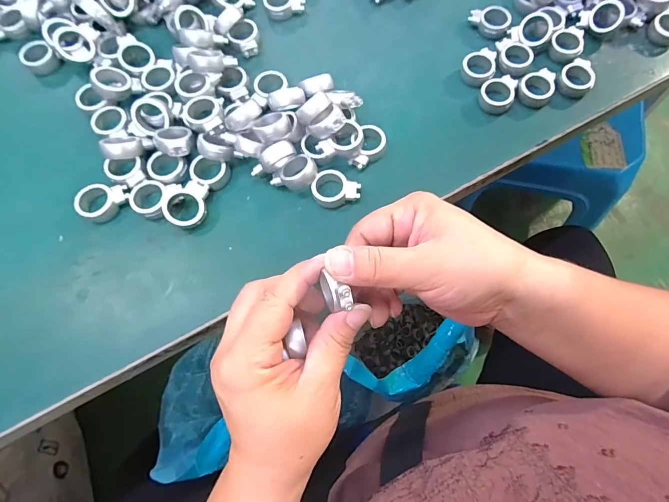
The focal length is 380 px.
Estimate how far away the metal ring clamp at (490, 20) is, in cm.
31.7
